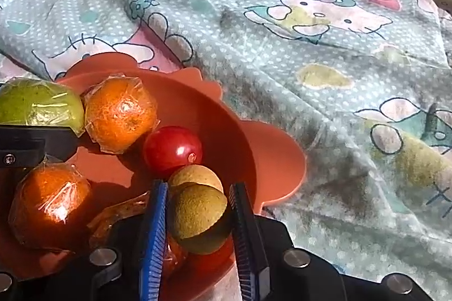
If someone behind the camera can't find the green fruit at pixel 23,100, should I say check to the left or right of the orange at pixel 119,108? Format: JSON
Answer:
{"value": "left"}
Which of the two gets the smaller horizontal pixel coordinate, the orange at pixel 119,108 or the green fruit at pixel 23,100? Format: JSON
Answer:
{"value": "the green fruit"}
